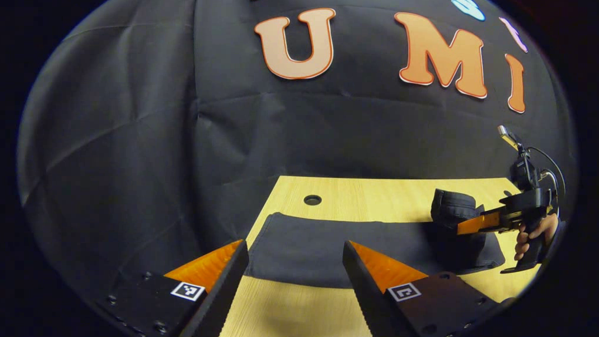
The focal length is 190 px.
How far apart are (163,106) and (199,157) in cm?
27.9

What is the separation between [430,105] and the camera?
1.646ft

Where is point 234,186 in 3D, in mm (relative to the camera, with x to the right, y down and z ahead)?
(-278, 88, 765)

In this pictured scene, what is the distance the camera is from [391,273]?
0.289ft

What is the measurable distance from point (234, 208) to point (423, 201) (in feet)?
2.463

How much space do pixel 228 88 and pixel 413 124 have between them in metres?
0.663

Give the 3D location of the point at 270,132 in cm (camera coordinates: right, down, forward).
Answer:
(-10.4, -14.4, 65.2)

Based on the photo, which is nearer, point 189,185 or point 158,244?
point 158,244

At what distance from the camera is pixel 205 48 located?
47.2cm

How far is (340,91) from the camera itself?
0.544 meters

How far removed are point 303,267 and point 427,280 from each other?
294 millimetres

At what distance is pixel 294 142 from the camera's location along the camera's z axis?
0.663m

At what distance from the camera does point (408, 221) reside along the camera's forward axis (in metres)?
0.410

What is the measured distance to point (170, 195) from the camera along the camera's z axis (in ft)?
1.758

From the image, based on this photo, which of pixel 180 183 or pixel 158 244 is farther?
pixel 180 183

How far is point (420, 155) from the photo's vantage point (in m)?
0.608

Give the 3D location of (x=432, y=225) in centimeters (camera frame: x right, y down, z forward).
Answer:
(34.8, 16.9, 37.9)

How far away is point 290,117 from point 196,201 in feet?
1.747

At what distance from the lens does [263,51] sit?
1.610ft

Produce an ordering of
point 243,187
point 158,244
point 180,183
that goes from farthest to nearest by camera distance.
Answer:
point 243,187 → point 180,183 → point 158,244

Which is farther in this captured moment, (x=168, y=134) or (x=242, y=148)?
(x=242, y=148)

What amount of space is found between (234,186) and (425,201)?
726 mm

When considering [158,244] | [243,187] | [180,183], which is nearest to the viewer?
[158,244]
